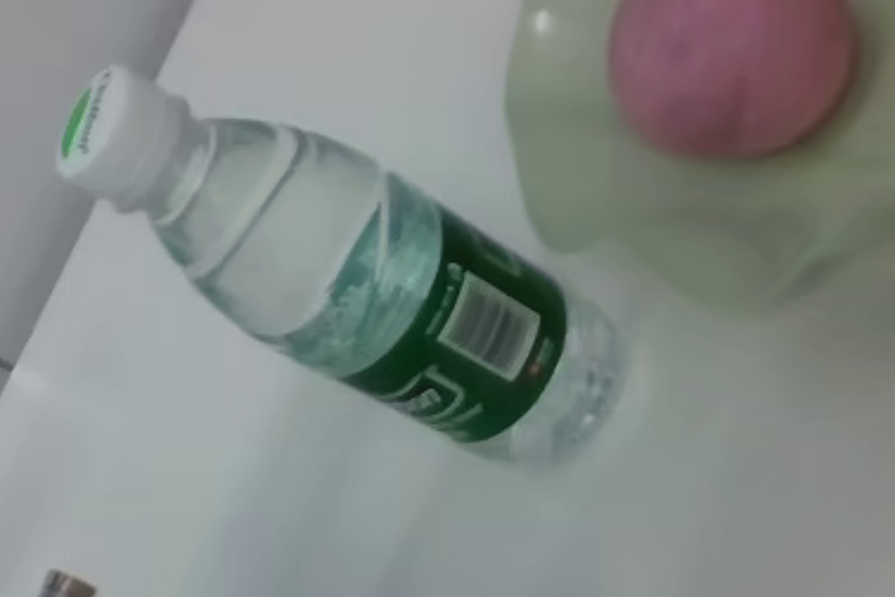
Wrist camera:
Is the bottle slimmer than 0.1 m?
Yes.
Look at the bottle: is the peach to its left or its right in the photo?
right
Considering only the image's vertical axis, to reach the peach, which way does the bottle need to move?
up
